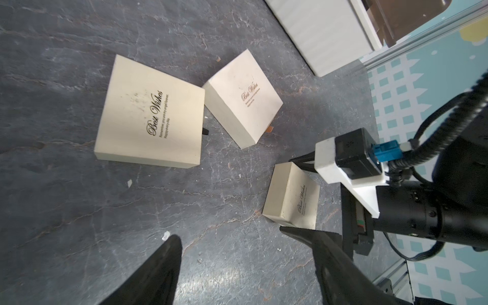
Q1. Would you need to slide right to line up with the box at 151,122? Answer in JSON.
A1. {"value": false}

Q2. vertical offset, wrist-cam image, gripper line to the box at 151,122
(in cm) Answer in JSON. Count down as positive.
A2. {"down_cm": -4}

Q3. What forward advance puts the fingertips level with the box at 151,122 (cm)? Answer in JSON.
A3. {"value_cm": 8}

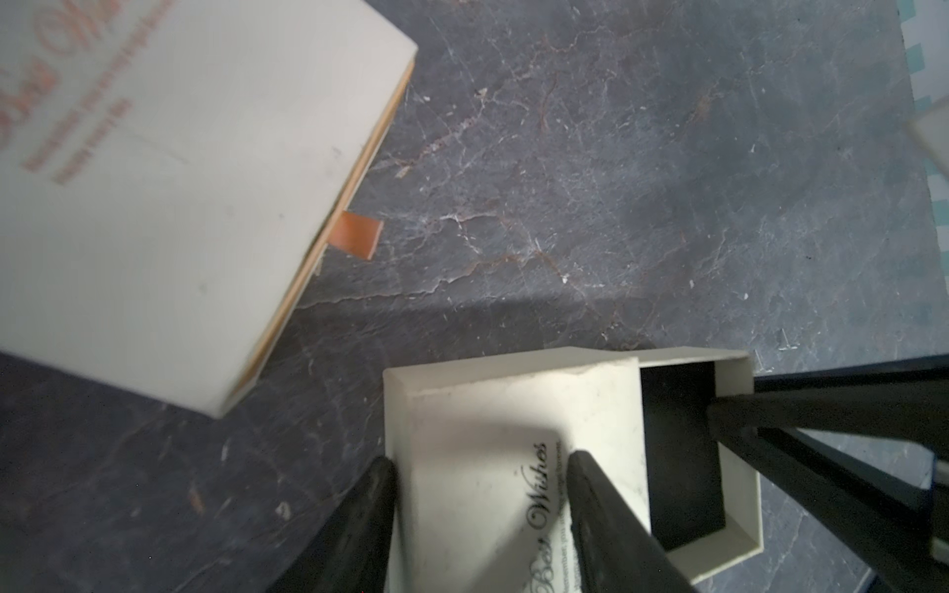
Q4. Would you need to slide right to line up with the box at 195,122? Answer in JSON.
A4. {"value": false}

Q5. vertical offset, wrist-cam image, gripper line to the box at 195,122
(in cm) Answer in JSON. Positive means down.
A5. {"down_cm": -9}

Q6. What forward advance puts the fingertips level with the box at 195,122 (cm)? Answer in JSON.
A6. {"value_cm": 1}

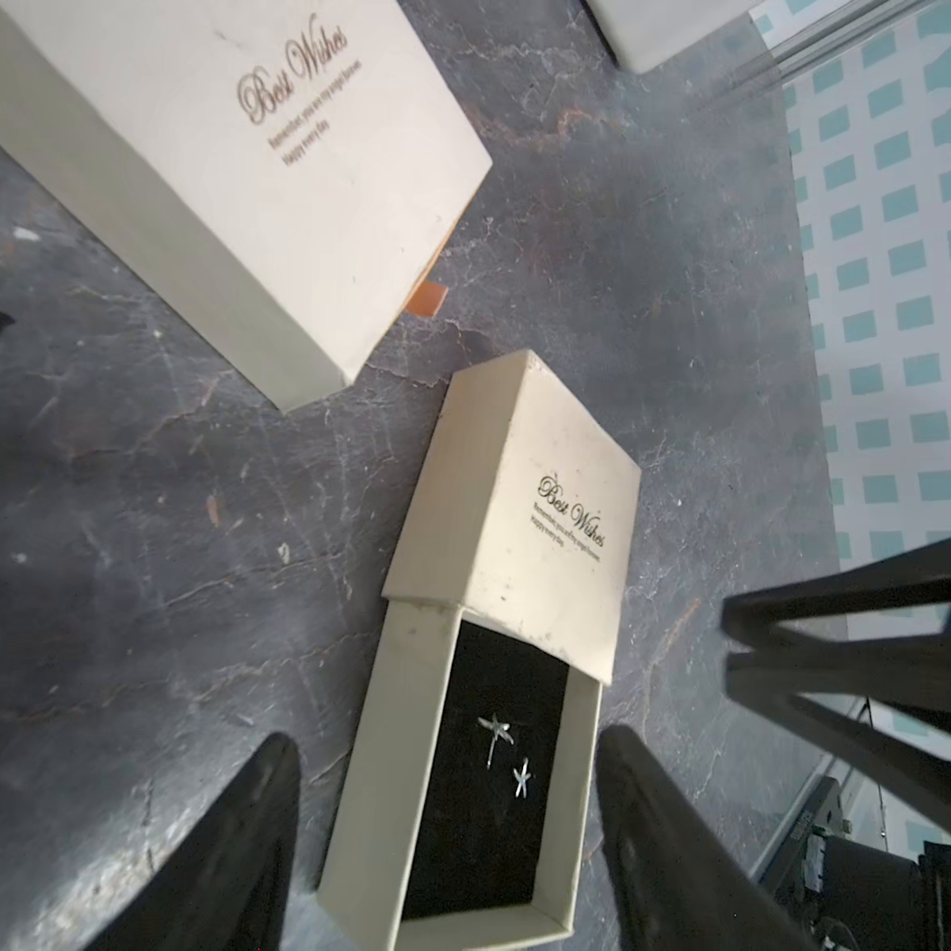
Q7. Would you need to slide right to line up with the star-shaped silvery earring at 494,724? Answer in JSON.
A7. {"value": true}

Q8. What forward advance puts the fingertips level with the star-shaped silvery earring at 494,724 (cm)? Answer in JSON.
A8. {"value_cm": 6}

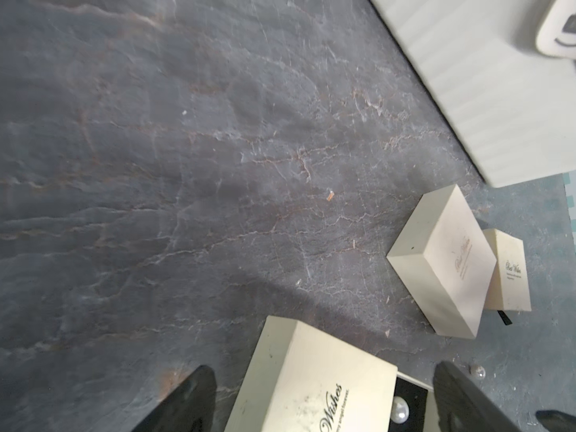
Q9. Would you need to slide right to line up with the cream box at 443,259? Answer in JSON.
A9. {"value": true}

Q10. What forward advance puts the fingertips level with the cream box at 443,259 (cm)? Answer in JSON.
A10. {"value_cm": 12}

